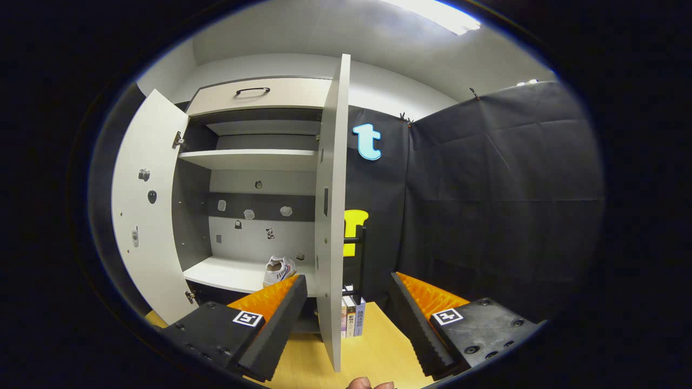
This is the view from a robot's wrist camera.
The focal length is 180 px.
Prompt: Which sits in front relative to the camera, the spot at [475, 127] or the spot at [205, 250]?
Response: The spot at [205, 250].

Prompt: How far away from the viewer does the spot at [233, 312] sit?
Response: Around 6.1 cm.

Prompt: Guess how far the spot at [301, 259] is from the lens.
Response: Around 69.6 cm.

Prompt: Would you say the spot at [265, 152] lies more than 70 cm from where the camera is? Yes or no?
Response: No.

